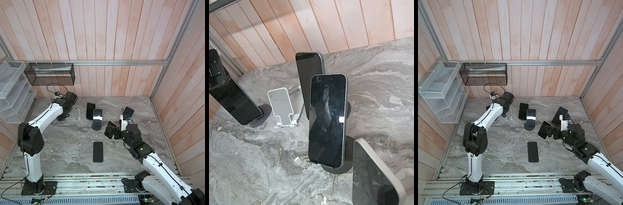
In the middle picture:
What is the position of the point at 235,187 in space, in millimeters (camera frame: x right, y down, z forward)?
(-184, 196, 436)

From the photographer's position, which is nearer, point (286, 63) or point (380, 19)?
point (380, 19)

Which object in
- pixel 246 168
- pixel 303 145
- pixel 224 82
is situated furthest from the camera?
pixel 246 168

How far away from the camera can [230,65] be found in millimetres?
863

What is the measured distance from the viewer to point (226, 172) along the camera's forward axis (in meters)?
0.489

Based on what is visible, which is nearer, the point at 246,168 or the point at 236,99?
the point at 246,168

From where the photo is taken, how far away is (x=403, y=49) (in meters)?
0.454

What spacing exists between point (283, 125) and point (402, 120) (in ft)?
0.988

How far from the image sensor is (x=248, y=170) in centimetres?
45.0

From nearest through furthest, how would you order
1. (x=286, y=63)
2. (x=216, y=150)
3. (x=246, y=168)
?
1. (x=246, y=168)
2. (x=216, y=150)
3. (x=286, y=63)

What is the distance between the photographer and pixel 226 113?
0.703 meters

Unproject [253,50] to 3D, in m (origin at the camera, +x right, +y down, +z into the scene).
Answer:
(-0.240, -0.200, 0.789)

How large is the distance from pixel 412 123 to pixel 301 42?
1.563 feet

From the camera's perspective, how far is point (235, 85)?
0.476 m

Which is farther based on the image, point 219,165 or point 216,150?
point 216,150

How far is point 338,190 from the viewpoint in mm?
304

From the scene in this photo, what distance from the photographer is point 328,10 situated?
54.2 centimetres

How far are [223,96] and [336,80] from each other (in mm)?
333

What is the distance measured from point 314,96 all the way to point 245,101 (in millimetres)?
265

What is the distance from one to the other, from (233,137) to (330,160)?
15.68 inches

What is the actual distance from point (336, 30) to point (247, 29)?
352 millimetres

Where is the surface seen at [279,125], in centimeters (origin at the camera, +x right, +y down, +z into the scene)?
(-8.6, 6.2, 49.3)

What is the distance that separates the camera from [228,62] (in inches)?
33.87
